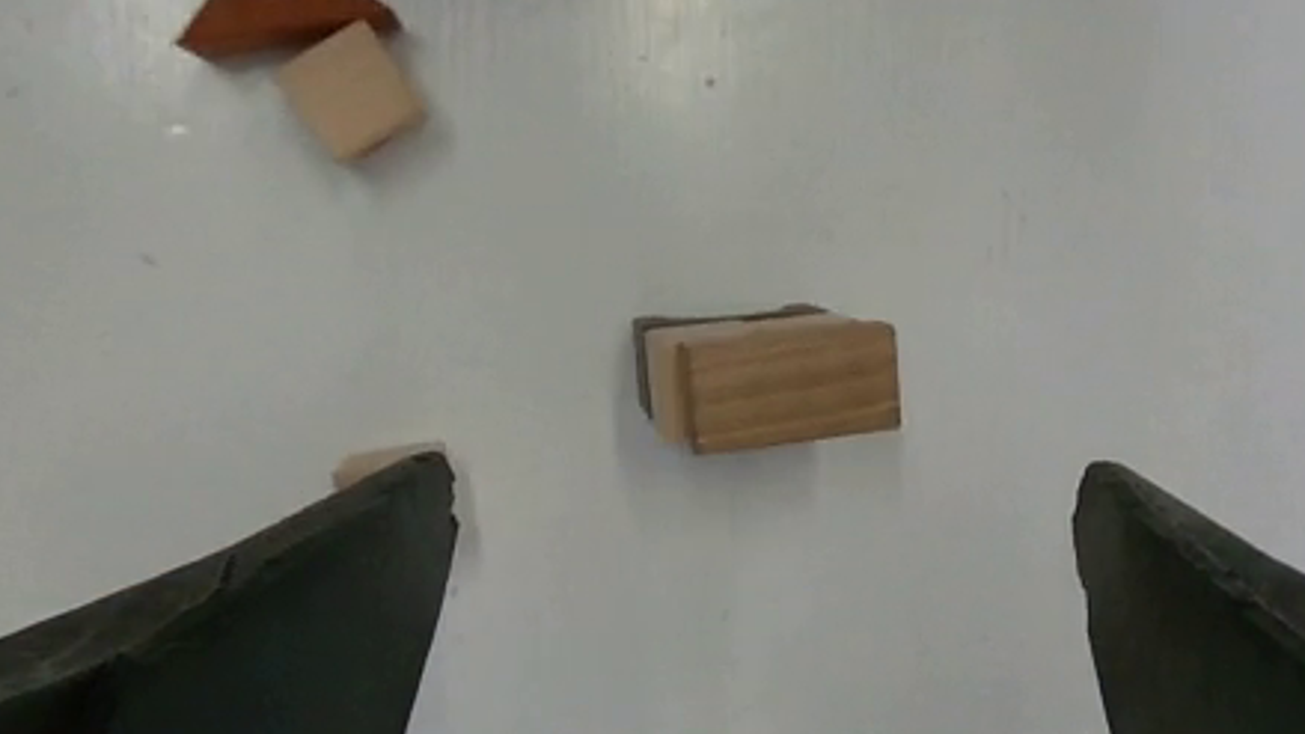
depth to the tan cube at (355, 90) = 32.6 centimeters
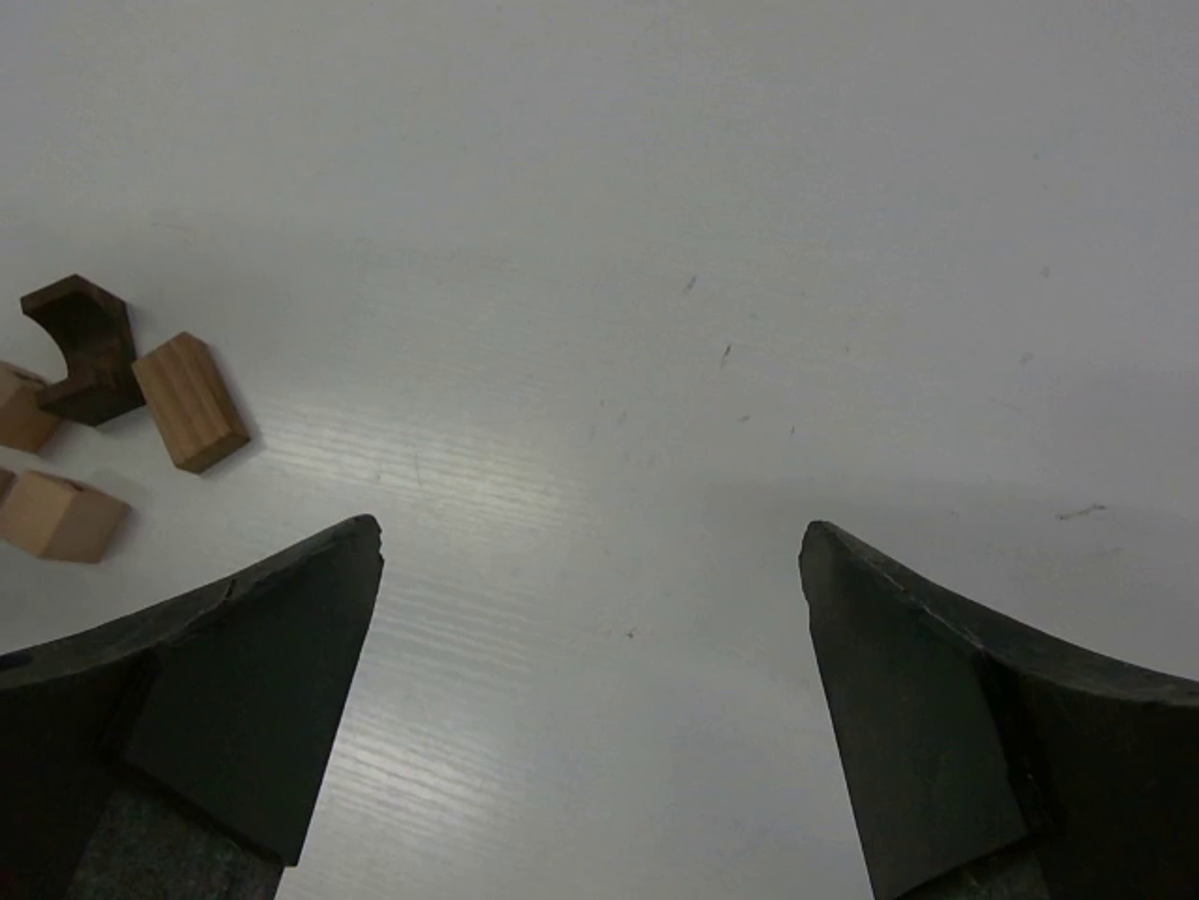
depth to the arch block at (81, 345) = 34.0 centimeters
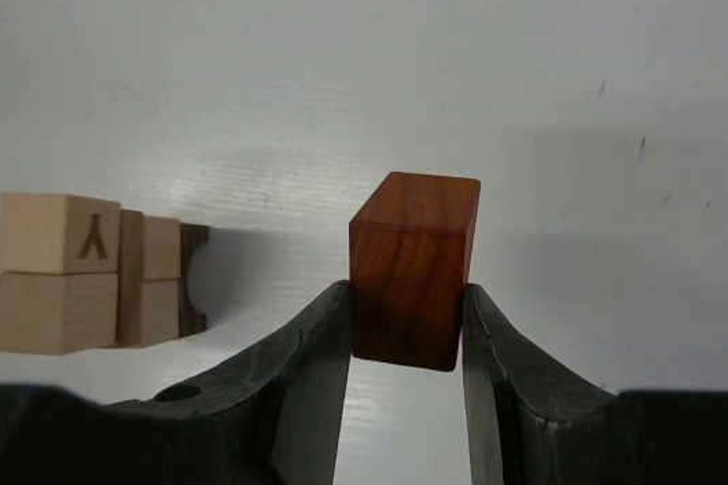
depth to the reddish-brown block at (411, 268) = 13.6 centimeters
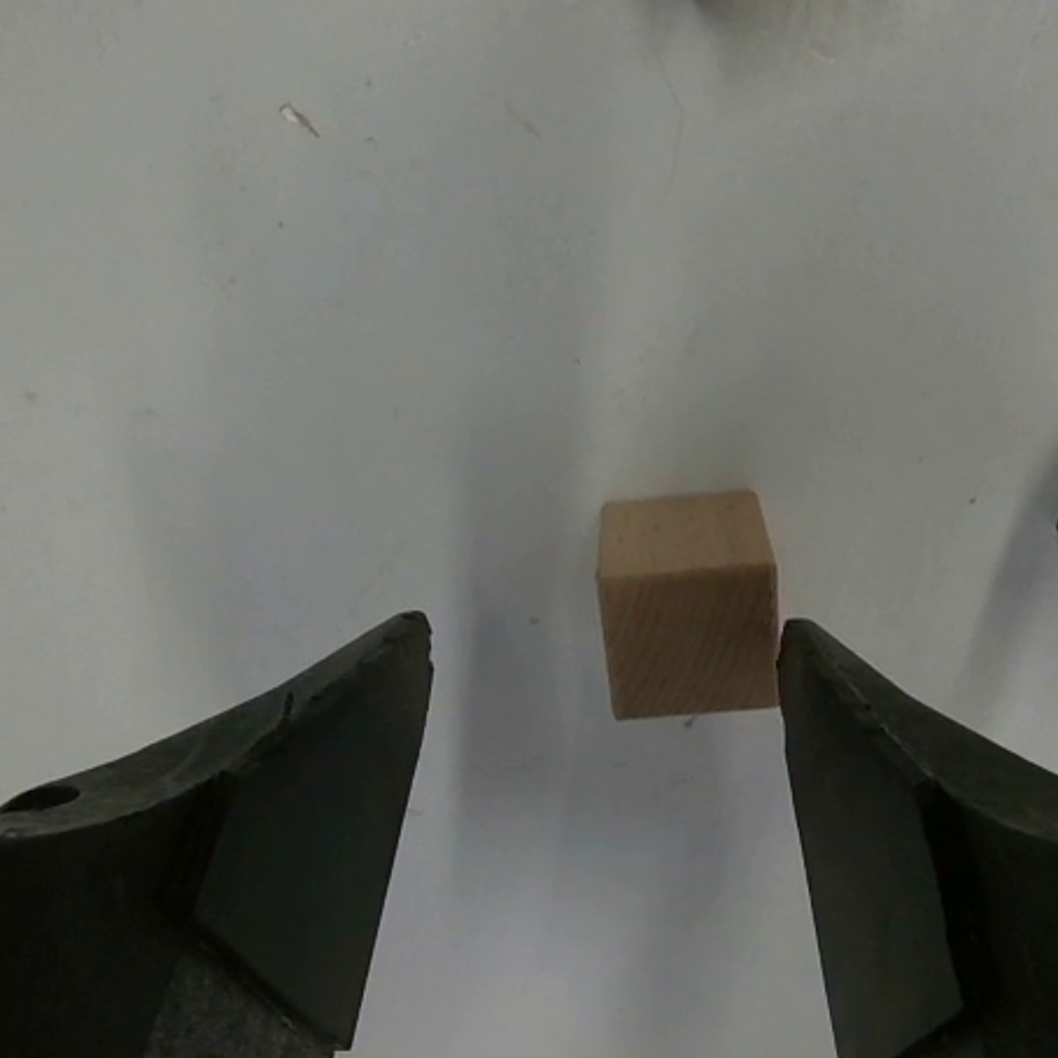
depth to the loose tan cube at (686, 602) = 14.9 centimeters
